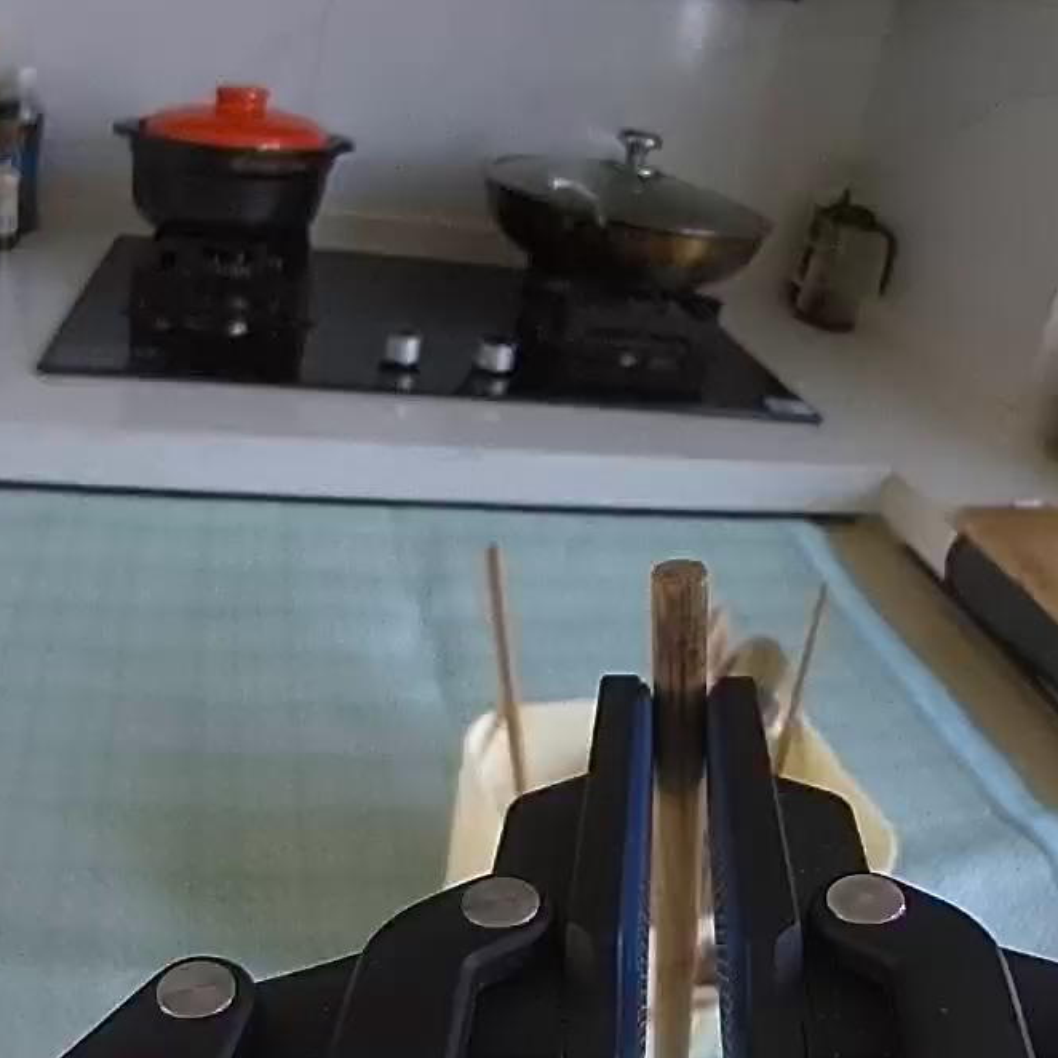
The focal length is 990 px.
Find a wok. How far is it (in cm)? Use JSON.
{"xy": [630, 222], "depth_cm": 91.2}
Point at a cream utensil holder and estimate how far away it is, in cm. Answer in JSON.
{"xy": [486, 774], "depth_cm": 37.0}
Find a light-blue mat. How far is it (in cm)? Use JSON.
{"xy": [119, 678], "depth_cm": 51.1}
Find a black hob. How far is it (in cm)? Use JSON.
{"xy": [422, 342], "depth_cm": 93.1}
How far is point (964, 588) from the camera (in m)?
0.803
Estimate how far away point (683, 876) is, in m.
0.114
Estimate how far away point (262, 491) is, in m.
0.714
